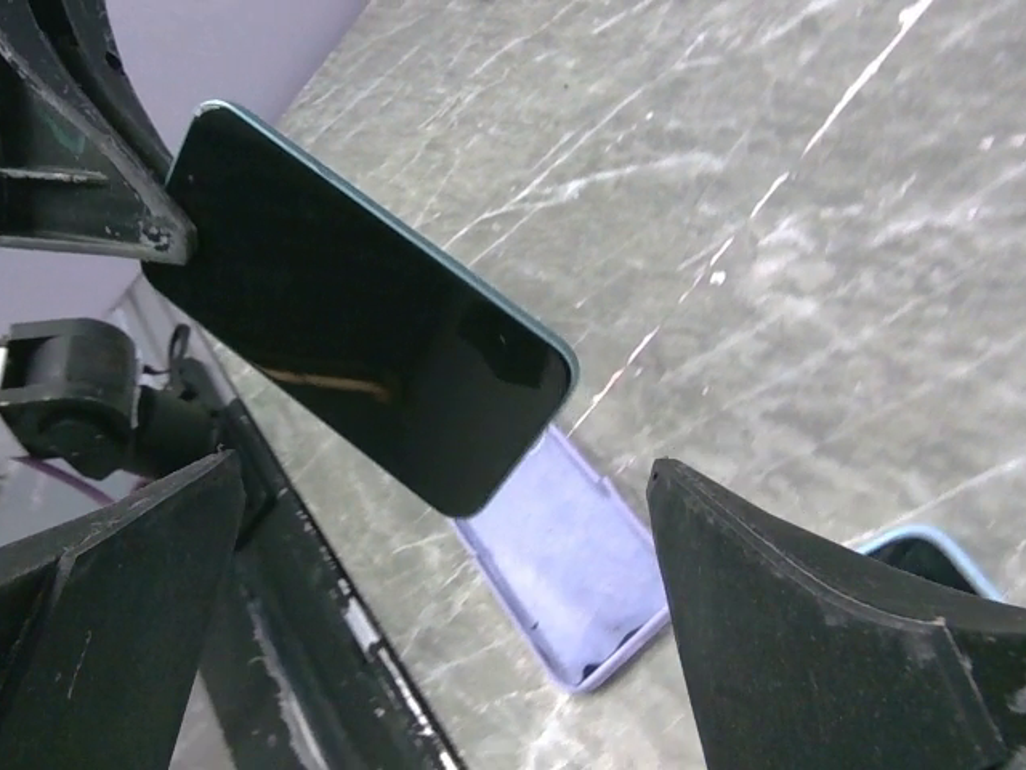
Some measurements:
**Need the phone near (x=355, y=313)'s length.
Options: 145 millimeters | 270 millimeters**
145 millimeters

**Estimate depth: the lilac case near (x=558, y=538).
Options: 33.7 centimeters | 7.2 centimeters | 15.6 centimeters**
33.7 centimeters

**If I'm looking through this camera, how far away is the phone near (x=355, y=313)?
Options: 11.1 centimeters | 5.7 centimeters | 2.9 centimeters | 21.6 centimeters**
21.6 centimeters

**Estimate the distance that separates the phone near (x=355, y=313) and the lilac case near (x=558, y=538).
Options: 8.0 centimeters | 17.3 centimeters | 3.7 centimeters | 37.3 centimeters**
17.3 centimeters

